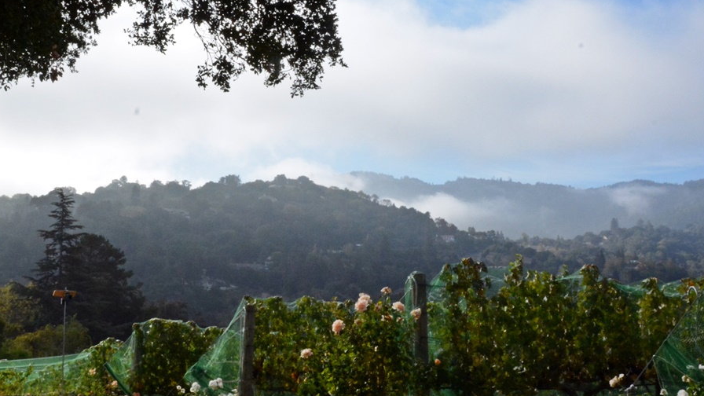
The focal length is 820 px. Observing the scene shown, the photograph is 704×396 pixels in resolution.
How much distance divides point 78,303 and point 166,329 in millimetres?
31982

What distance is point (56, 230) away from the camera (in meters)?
49.9

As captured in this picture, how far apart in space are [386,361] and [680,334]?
8.84 feet

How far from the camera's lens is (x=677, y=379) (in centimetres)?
658

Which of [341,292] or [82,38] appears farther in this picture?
[341,292]

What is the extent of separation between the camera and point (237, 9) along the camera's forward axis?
23.2ft

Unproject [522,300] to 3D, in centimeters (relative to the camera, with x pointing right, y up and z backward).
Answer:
(191, -116, -943)

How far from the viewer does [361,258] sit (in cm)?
7414

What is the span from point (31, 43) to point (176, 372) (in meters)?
8.01

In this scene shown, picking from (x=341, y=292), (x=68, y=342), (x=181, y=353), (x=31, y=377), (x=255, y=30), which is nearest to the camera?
(x=255, y=30)

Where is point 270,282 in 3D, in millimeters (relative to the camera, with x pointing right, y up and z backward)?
(-7549, -7757, -74979)

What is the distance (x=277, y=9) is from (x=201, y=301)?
57348 mm

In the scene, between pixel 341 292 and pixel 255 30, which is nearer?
pixel 255 30

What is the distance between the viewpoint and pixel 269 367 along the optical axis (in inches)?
471

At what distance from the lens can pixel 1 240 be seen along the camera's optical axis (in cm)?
7416

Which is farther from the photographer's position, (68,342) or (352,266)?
(352,266)

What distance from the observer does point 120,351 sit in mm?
13339

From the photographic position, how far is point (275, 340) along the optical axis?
39.6ft

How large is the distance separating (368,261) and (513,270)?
6369 cm

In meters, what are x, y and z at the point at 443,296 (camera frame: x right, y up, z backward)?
(1.05, -1.14, -9.60)

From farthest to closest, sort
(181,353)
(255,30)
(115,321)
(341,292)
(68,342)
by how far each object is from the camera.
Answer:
(341,292) > (115,321) > (68,342) > (181,353) > (255,30)

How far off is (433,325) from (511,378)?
3.39 ft

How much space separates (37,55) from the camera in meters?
6.15
